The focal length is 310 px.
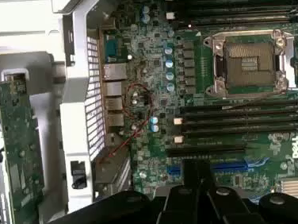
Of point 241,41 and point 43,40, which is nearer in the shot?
point 241,41

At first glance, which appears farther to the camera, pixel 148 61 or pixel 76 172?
pixel 148 61

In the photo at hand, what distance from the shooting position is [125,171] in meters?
0.328

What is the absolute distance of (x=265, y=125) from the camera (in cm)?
35.4

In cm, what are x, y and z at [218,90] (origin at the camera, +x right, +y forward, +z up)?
(7.9, 34.9, 2.4)

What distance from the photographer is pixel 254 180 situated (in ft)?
1.200

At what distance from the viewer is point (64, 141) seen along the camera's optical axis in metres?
0.215

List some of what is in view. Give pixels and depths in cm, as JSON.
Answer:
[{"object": "socket", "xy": [250, 63], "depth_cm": 34.3}]

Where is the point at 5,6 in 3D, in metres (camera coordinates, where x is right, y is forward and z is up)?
(-0.172, 0.375, 0.126)

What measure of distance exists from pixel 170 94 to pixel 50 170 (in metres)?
0.175

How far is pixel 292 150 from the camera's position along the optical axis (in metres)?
0.358

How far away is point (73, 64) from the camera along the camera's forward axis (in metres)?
0.224

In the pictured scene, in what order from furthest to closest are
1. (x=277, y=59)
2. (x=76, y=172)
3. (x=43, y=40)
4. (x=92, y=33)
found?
(x=43, y=40) > (x=277, y=59) > (x=92, y=33) > (x=76, y=172)

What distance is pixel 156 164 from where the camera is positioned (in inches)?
14.62

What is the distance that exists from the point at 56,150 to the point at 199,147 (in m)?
0.174

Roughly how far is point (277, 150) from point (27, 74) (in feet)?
0.962

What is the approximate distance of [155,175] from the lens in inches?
14.68

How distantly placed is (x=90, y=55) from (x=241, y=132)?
0.196 meters
